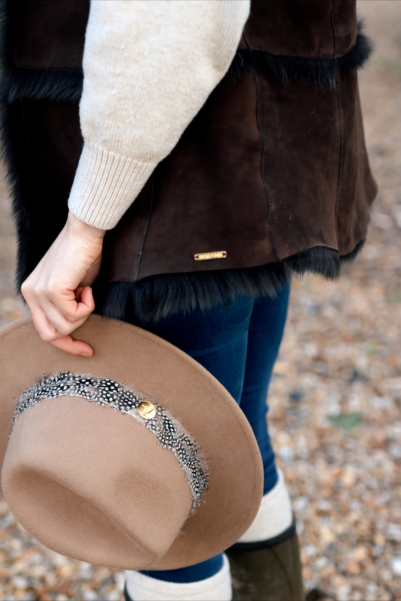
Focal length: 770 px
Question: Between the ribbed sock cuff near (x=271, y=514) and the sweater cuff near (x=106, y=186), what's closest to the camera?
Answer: sweater cuff

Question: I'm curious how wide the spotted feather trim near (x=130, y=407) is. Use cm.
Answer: 3.0

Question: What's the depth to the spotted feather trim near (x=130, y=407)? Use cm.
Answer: 99.2

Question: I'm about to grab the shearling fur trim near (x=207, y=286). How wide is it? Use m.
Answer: 0.046

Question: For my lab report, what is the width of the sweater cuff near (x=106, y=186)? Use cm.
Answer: 7.7

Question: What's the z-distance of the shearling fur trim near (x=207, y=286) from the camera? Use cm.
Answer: 95.2

